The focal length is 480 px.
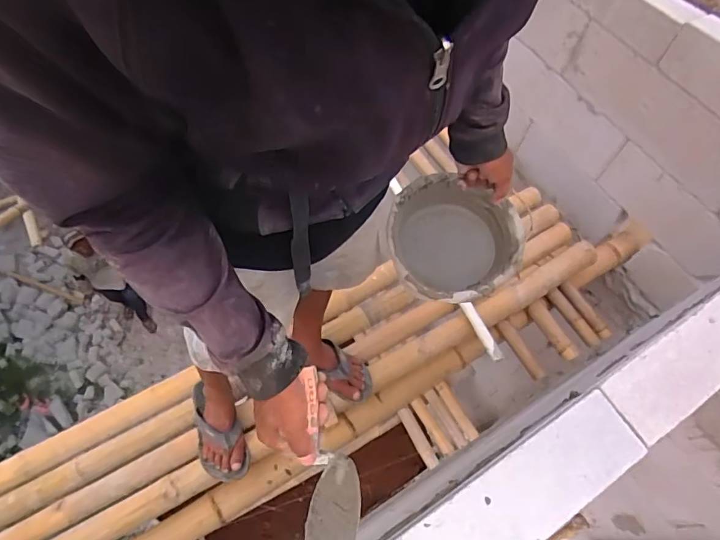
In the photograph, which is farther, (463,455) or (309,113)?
(463,455)

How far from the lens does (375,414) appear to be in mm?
1349

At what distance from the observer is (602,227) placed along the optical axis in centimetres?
157.3

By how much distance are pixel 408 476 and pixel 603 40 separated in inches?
91.82

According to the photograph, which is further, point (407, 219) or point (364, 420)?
point (364, 420)

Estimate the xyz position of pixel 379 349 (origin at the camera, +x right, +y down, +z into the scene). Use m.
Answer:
(0.053, 0.216, 1.298)

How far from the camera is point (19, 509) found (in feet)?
3.46

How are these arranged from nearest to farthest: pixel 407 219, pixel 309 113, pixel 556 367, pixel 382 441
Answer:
pixel 309 113, pixel 407 219, pixel 556 367, pixel 382 441

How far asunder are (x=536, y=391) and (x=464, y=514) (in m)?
2.09

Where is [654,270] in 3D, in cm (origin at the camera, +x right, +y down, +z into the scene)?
(93.7, 0.3, 152.4)

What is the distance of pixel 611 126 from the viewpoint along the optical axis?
1.42 m

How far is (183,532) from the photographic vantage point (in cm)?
116.9

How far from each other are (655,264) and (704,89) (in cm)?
55.9

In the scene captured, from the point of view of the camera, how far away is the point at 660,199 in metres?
1.41

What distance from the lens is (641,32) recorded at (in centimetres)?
123.0

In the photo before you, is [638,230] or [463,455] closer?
[638,230]

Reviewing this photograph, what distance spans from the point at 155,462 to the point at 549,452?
91.0 centimetres

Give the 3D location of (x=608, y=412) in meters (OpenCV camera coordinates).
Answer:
(0.336, 0.192, 0.648)

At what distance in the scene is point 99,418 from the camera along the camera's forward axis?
1.16 m

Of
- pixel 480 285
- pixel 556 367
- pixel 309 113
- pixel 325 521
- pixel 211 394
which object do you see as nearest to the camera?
pixel 309 113

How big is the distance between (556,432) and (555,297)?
0.97m

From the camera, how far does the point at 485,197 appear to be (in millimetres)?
901

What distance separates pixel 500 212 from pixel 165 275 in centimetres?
64.8
